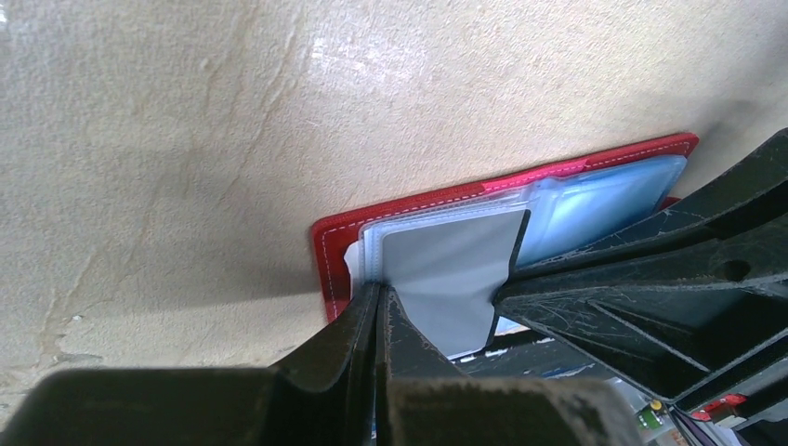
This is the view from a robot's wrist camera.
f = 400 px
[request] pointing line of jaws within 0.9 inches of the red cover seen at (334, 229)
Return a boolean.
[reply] false
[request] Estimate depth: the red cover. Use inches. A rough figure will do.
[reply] ~5 inches
